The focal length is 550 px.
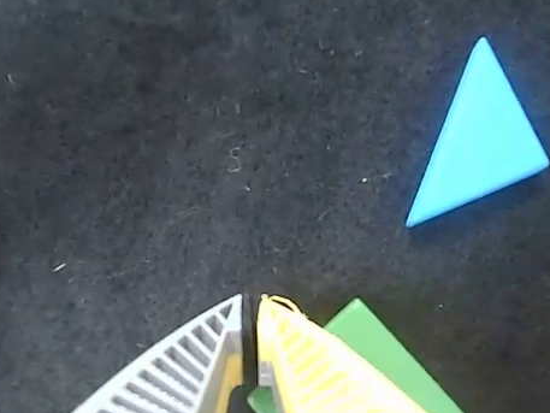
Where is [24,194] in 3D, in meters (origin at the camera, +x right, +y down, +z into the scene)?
(-0.064, -0.003, 0.141)

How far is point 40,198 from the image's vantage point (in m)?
0.14

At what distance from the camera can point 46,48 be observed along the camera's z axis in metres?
0.14

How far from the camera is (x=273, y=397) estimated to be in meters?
0.12

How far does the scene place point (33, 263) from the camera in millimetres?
138

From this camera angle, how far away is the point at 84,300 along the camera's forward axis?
0.446 ft

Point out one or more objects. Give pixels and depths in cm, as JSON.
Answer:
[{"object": "light blue triangle", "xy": [482, 141], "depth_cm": 12.3}]

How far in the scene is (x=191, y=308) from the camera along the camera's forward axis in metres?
0.13

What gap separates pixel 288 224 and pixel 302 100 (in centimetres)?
3.1

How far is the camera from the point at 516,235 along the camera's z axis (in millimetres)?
129

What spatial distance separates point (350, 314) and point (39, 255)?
0.260 ft

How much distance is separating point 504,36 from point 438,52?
0.052ft

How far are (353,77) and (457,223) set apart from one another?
0.04m

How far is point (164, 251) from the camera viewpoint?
0.14 m

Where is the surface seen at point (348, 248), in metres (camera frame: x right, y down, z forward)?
(0.018, 0.010, 0.132)
